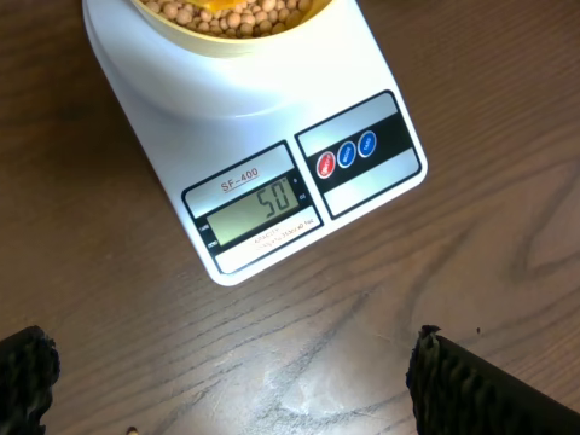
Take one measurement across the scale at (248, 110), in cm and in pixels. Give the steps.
Physical size: about 15.1 cm
Edge pixels: (143, 150), (371, 34)
Size in pixels = sqrt((371 - 143)^2 + (150 - 34)^2) = 256 px
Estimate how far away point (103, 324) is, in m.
0.229
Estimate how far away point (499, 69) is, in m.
0.270
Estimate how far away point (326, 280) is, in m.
0.249
